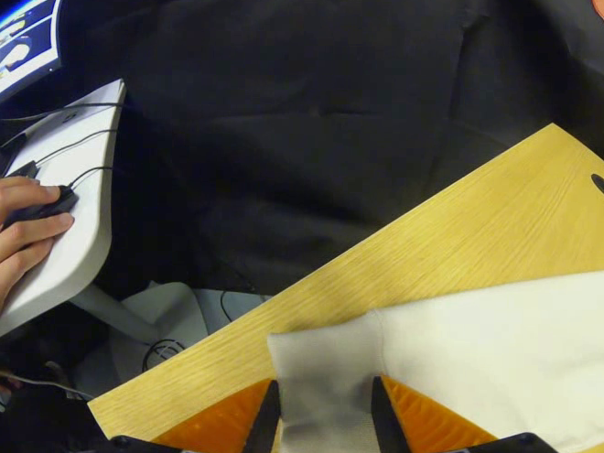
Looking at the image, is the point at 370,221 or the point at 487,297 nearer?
the point at 487,297

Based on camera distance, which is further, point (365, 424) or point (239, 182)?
point (239, 182)

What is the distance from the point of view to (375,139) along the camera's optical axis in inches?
25.36

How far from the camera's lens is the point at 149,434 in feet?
0.375

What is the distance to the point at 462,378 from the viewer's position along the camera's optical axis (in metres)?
0.128

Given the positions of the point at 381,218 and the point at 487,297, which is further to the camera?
the point at 381,218

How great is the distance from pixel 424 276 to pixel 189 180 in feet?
2.127

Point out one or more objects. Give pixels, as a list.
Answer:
- white side desk (72, 238)

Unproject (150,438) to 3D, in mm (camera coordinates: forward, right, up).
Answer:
(112, -97, -136)

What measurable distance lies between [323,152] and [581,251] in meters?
0.569

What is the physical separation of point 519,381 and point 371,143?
0.625 meters

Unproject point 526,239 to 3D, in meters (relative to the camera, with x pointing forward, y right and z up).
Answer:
(0.196, 0.190, -0.005)

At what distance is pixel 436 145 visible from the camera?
25.77 inches

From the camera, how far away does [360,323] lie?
154 mm

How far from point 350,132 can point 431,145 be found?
8.28 inches

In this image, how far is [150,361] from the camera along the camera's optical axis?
89.2cm

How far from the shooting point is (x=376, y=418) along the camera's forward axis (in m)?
0.105

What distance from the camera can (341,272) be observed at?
7.20 inches
